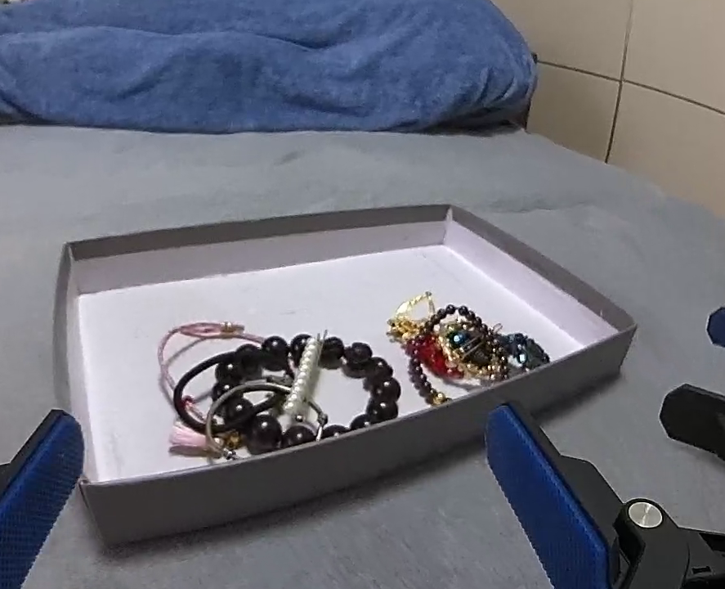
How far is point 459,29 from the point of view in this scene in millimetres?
950

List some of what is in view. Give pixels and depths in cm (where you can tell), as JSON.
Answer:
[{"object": "black bead bracelet", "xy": [352, 365]}, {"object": "shallow grey tray", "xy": [286, 487], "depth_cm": 16.4}, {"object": "pearl hair clip", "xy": [301, 380], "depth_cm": 22.1}, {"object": "wardrobe", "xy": [695, 17]}, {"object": "blue blanket", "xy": [221, 57], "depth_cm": 83.1}]

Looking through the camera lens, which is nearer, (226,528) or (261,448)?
(226,528)

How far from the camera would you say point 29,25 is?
0.838 meters

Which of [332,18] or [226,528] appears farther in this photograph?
[332,18]

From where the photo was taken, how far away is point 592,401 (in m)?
0.257

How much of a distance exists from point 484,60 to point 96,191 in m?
0.807

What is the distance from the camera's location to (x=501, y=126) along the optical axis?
1074mm

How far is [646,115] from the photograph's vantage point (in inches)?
50.58

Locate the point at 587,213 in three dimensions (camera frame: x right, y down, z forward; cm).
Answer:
(28.8, -9.8, 58.9)

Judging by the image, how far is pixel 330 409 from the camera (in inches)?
8.94

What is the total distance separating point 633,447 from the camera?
225mm

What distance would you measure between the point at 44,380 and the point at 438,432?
0.186 metres

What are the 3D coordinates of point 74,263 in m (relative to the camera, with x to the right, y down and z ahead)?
(-0.171, -0.017, 0.266)

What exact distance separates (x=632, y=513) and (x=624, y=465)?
172 millimetres

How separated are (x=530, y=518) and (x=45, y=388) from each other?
0.713ft

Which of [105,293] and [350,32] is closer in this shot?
[105,293]

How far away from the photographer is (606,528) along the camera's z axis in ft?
0.228
